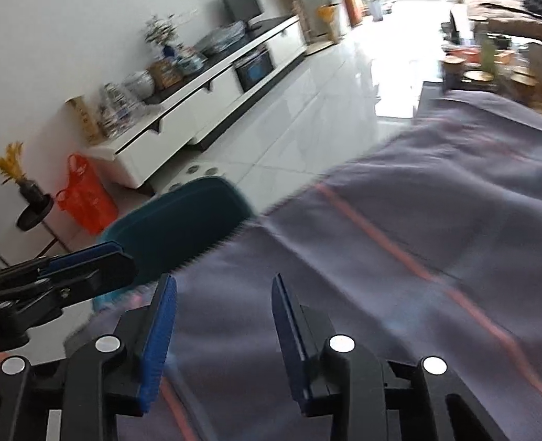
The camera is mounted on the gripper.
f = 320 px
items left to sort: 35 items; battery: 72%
Report the depth difference of the point at (122, 125) with respect to the point at (30, 301). Report lengths in m. Reply in plain English. It's 1.37 m deeper.
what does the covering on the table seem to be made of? woven fabric
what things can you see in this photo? a black gripper, a grey striped cloth, a dark teal bin, a white cabinet with things on top, a red-orange bag and a shiny tiled floor.
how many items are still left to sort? 35 items
is the white sideboard at (173, 134) behind the orange plastic bag at (84, 197) depth-wise
Answer yes or no. yes
depth from camera for the point at (423, 46)
Report lengths in m. Reply in plain English. Roughly 2.17 m.
Give me the range from the camera to the point at (95, 66). Report lengths in m. Reply in plain English. About 1.42 m from the camera.
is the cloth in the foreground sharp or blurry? a bit blurry
